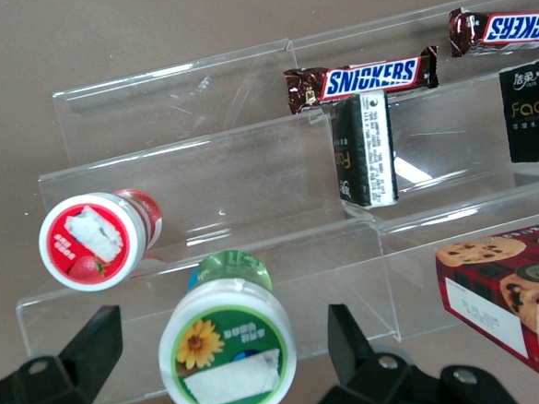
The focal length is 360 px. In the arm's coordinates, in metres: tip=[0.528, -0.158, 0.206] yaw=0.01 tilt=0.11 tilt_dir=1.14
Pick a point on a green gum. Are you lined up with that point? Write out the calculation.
Green gum: pixel (228, 344)
Going straight down, the gripper lands at: (226, 308)
Error right in the picture: about 0.001 m
Error up in the picture: about -0.007 m
Picture right, in the arm's axes = (cos(yaw), sin(yaw)) = (cos(0.01), sin(0.01)) = (1.000, 0.010)
Picture up, in the arm's axes = (-sin(yaw), cos(yaw)) = (-0.010, 1.000)
Move = error right * picture right + error up * picture up = 0.001 * (1.000, 0.010) + (-0.007) * (-0.010, 1.000) = (0.001, -0.007) m
New position = tip + move = (0.528, -0.158) + (0.001, -0.007) = (0.529, -0.165) m
Length of the move = sqrt(0.001^2 + (-0.007)^2) = 0.007 m
Lined up (within 0.02 m)? 0.007 < 0.02, so yes
